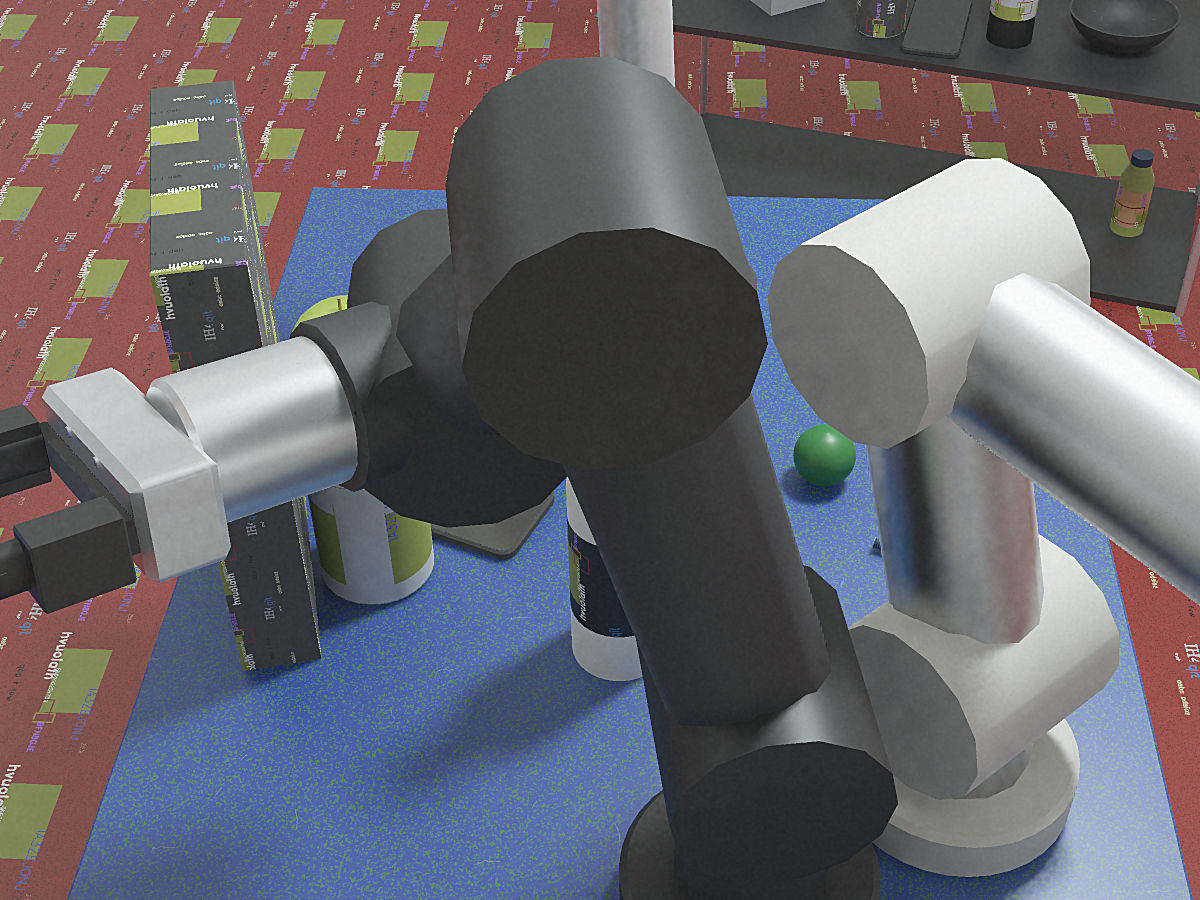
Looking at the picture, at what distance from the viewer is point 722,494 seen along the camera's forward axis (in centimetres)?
65.6

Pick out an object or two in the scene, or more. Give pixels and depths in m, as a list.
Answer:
- box (220, 323): 0.868 m

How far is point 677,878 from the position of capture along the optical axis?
879 mm

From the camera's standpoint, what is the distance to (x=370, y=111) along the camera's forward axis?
2742 millimetres

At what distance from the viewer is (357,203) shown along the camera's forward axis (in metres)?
1.432

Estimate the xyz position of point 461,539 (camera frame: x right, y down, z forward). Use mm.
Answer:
(-92, 59, 1115)

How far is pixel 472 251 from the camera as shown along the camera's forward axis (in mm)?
579

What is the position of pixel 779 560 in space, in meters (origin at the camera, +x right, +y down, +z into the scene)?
(0.075, 0.046, 0.701)

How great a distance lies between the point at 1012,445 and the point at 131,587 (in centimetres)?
140.3

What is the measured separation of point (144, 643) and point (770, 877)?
1.234 m

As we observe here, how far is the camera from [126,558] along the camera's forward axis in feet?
2.191

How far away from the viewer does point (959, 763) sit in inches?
33.63

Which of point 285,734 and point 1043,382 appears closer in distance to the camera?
point 1043,382

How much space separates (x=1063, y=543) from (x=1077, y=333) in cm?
39.8

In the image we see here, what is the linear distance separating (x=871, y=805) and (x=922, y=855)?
0.543ft

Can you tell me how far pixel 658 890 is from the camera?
2.883 feet

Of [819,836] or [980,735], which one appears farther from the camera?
[980,735]

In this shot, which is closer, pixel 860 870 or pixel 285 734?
pixel 860 870
